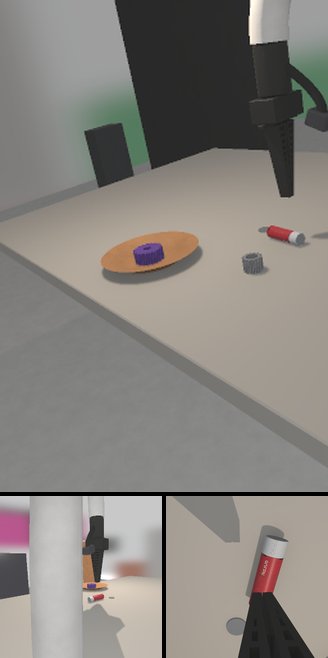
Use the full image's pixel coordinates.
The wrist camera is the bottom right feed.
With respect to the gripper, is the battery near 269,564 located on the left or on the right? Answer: Right.
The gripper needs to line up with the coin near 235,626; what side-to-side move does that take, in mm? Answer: Left by 21 millimeters.
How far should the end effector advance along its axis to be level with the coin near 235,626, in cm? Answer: About 7.3 centimeters.
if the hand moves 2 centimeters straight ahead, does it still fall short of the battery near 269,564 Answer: Yes.
